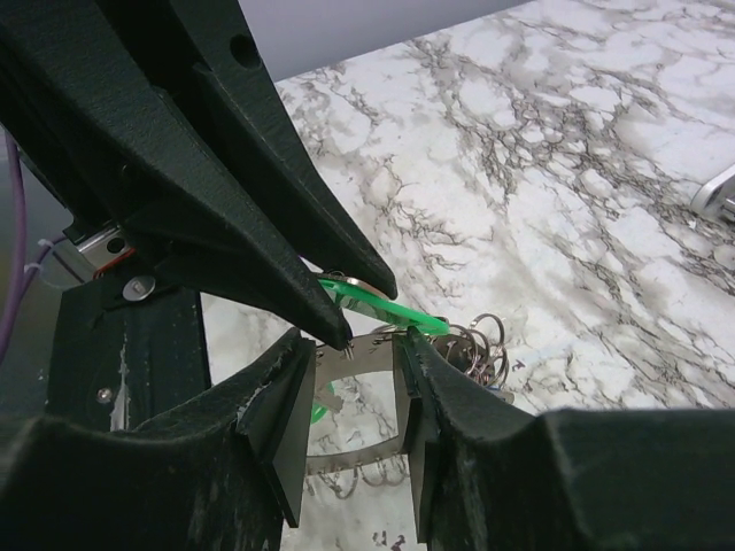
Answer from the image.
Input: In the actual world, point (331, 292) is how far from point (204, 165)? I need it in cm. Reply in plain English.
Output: The segment joining point (331, 292) and point (204, 165) has a length of 4.6 cm.
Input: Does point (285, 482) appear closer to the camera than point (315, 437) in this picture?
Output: yes
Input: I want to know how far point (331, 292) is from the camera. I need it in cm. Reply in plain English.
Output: The depth of point (331, 292) is 12.6 cm.
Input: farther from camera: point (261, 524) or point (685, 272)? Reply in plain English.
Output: Between point (261, 524) and point (685, 272), the one lying at greater depth is point (685, 272).
